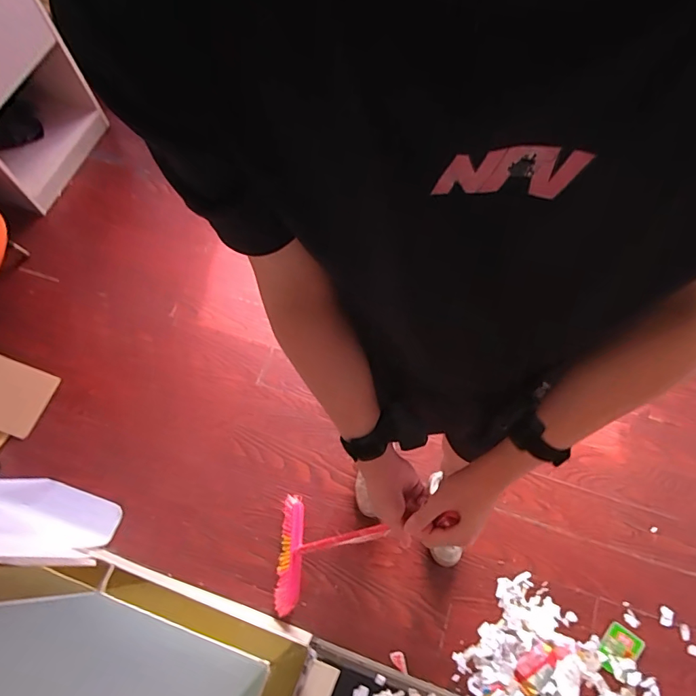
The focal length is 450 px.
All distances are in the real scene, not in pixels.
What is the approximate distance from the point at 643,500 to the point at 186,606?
1.427 metres

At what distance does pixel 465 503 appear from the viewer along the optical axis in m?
0.485

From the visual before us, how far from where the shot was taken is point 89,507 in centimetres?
130.6

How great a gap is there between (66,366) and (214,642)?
39.11 inches

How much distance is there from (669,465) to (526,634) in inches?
28.96

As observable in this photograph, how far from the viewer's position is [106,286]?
174.0cm

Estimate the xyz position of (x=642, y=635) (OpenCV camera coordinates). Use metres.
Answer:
(0.827, 0.809, 1.174)

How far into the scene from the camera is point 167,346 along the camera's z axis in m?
1.644

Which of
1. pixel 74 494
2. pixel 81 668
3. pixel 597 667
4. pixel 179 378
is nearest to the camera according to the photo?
pixel 81 668

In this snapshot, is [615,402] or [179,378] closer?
[615,402]

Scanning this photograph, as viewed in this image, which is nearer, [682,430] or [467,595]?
[467,595]

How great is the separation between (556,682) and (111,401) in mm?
1586

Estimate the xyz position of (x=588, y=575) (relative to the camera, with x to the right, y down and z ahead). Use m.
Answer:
(0.706, 0.673, 1.253)

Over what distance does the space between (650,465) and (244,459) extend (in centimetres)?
132.9

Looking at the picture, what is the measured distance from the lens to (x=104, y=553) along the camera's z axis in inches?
48.68

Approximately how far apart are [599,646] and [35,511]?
165.5 centimetres

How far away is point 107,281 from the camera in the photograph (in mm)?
1747

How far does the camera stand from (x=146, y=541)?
1.298m

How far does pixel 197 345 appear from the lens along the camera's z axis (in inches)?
63.32

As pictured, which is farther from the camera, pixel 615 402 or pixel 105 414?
pixel 105 414

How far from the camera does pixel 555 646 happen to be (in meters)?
1.138

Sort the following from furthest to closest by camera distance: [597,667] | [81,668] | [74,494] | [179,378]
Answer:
1. [179,378]
2. [74,494]
3. [597,667]
4. [81,668]

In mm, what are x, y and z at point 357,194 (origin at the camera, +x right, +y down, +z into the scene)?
(7, -111, 357)
